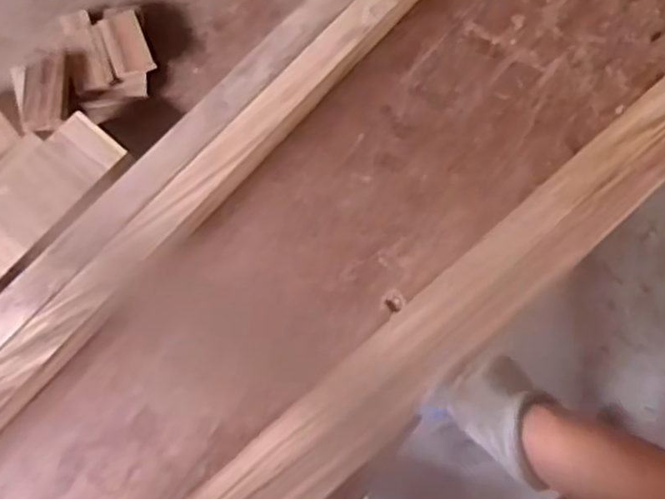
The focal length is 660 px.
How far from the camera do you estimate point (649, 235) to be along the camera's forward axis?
139.6 centimetres

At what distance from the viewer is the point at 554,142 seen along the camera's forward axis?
0.745 meters

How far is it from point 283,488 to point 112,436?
200 millimetres

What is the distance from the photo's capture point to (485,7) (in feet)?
2.603

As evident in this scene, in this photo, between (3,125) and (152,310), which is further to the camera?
(3,125)

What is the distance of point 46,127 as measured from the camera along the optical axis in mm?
801

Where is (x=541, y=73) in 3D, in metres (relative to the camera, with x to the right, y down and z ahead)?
(0.260, -0.219, 0.765)

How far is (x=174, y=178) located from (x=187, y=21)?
0.705 ft

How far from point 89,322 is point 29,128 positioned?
0.240 meters

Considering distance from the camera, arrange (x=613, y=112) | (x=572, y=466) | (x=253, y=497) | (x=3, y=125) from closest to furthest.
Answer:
(x=572, y=466) < (x=253, y=497) < (x=613, y=112) < (x=3, y=125)

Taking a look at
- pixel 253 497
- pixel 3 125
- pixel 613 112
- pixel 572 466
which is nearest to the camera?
pixel 572 466

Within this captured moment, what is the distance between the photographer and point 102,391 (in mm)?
761

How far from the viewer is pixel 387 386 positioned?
2.228 feet

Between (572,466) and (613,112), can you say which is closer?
(572,466)

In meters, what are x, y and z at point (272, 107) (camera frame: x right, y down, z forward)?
(-0.066, -0.168, 0.770)

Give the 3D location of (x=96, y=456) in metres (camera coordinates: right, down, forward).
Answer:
(-0.229, 0.201, 0.751)

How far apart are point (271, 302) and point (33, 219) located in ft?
0.894

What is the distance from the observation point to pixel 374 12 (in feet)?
2.493

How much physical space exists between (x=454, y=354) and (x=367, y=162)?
0.247 m

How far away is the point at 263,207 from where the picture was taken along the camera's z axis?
2.557 feet

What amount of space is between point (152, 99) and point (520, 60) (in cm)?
45.4

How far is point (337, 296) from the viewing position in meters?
0.754

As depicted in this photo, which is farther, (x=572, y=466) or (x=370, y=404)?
(x=370, y=404)
